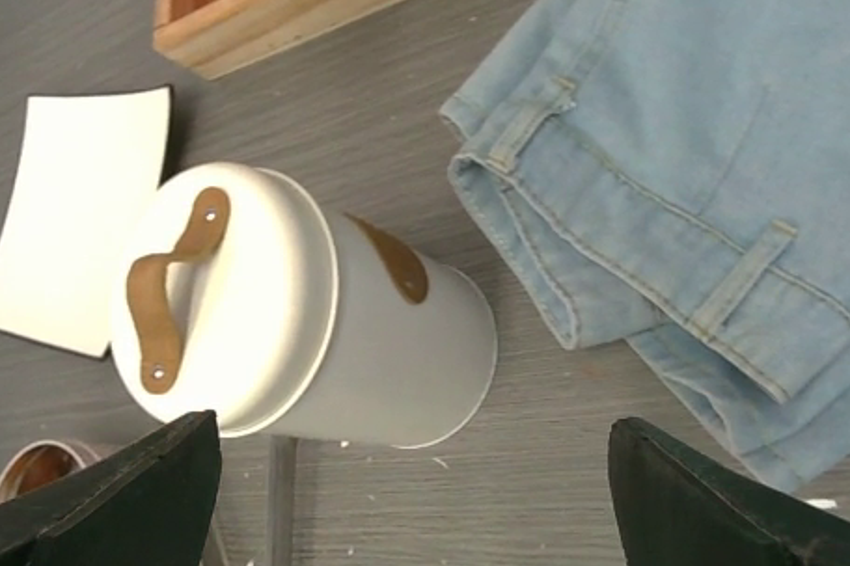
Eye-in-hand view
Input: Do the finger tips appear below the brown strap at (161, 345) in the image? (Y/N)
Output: Y
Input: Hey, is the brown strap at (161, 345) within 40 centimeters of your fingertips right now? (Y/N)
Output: Y
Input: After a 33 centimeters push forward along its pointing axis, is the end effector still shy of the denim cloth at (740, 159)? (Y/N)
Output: N
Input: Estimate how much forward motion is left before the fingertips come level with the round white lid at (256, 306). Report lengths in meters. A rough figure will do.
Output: 0.10
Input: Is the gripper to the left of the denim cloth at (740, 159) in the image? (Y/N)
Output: Y
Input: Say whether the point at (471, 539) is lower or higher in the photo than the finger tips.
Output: lower
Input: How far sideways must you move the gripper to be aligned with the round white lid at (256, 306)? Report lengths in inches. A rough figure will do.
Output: left 2
